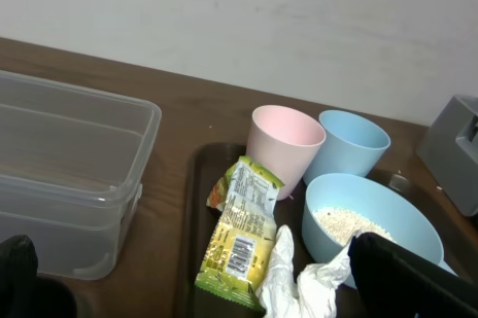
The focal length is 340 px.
- If each half of the frame held a separate inventory, which half's inventory, right or left, would contain the bowl at (344,190)?
= right
- Which way should the bowl at (344,190) slide to reach the nearer side edge of the photo, left or right?
= right
